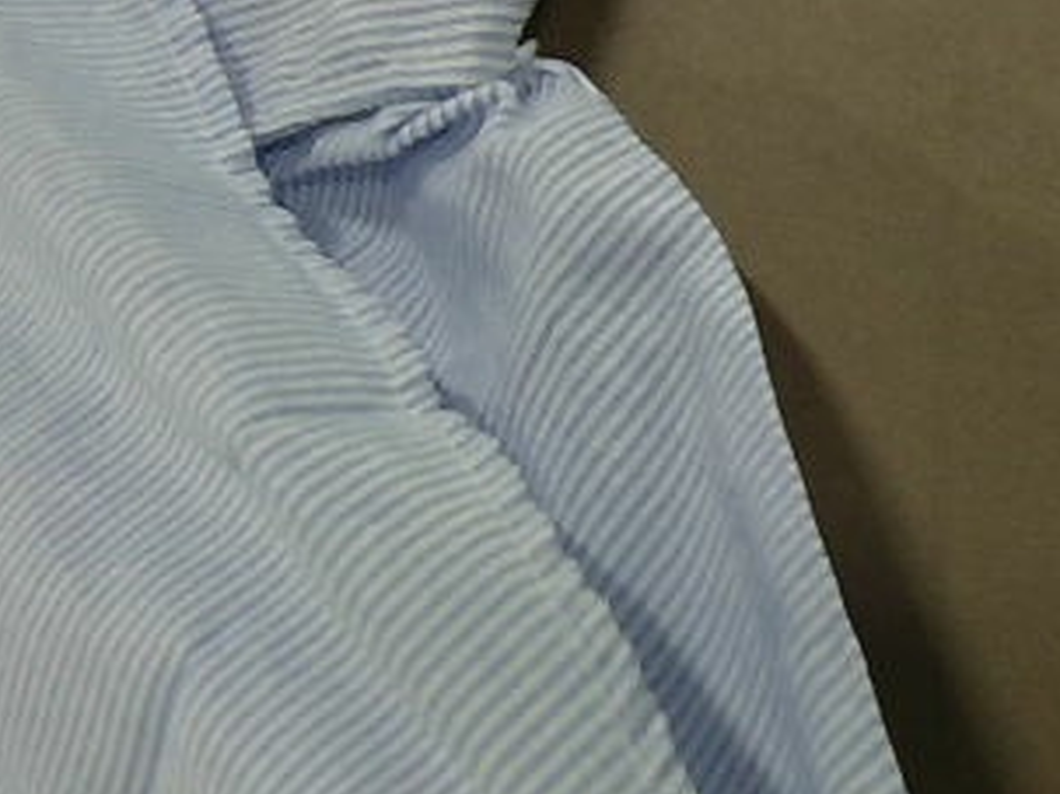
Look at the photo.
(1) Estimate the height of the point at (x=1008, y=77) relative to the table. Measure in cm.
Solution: 0.0 cm
